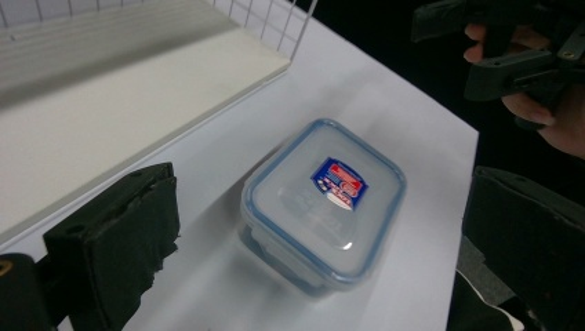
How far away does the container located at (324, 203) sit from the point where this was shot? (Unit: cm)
19.4cm
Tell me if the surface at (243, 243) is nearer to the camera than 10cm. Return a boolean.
false
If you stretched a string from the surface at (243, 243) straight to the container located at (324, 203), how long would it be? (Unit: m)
0.067m
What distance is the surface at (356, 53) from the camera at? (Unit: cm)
46.8cm
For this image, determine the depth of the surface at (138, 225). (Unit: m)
0.071m
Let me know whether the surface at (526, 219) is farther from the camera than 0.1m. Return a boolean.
false
